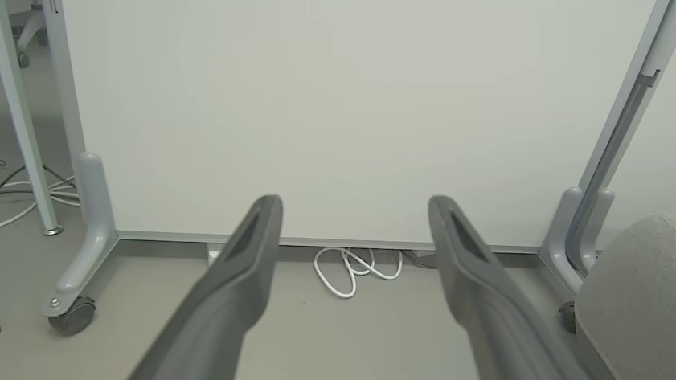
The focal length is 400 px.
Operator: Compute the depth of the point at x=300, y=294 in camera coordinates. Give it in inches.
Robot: 30.6 inches
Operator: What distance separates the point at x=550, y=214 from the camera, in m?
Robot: 0.814 metres
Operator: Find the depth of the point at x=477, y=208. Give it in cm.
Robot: 79.3 centimetres
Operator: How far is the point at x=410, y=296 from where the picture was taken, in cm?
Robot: 79.6 centimetres
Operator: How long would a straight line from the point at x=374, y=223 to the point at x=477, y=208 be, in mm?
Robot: 216 millimetres
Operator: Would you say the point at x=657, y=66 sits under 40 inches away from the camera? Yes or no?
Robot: yes
